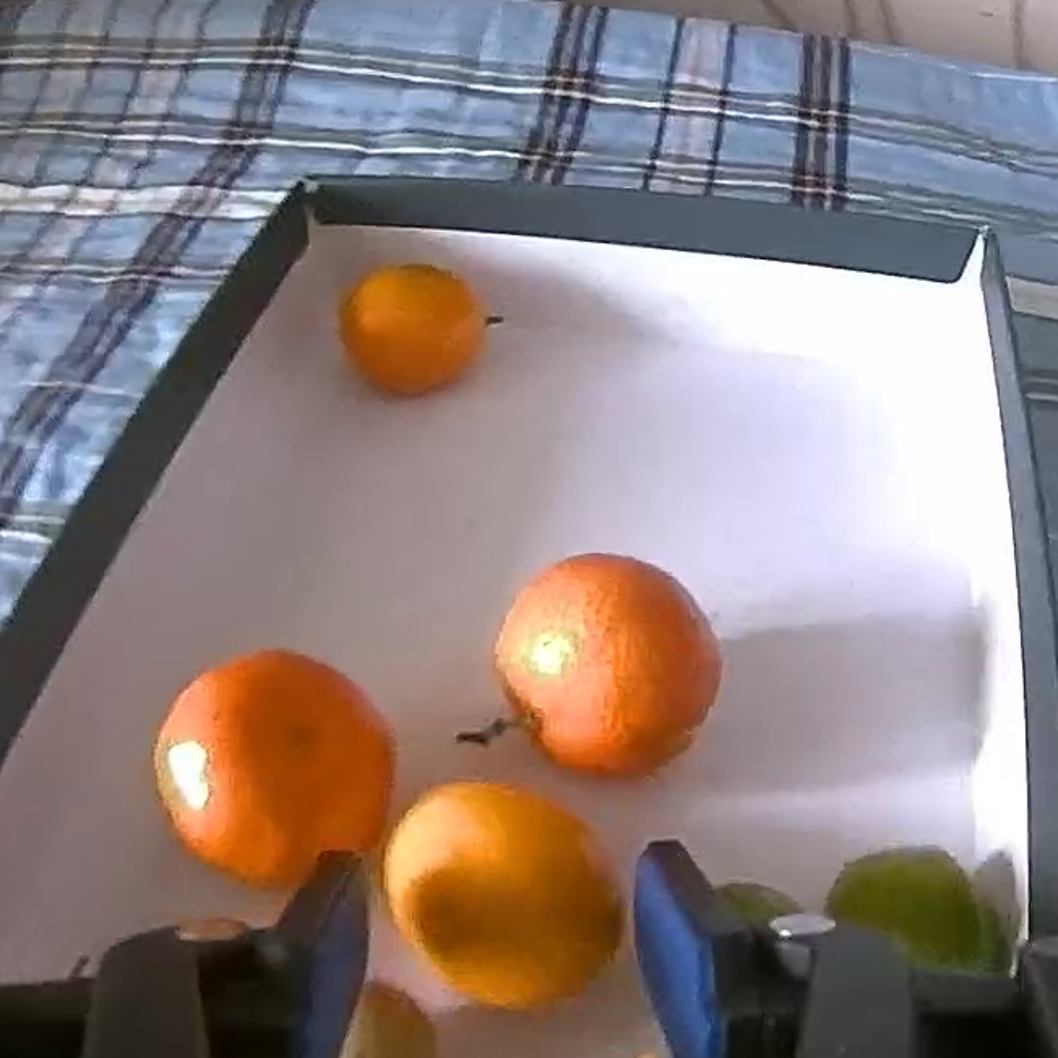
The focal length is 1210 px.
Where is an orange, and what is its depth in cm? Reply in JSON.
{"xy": [278, 756], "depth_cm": 18.7}
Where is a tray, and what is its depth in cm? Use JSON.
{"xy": [773, 406], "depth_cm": 27.9}
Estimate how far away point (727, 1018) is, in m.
0.091
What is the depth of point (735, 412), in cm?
27.9
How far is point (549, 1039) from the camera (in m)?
0.185
